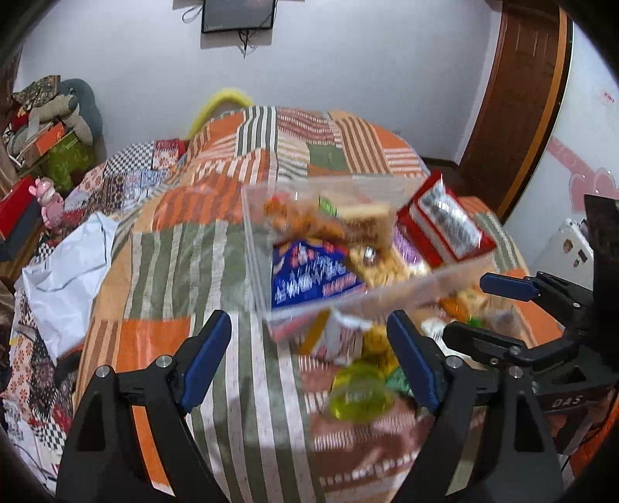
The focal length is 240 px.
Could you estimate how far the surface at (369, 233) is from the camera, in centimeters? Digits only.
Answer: 25
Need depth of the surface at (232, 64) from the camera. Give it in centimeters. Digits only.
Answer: 102
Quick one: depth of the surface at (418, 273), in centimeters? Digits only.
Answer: 25
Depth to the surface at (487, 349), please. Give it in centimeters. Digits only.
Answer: 9
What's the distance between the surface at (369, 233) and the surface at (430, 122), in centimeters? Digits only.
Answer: 204
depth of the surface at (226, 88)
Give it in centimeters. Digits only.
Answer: 113
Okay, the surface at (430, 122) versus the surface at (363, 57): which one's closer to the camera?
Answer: surface at (363, 57)
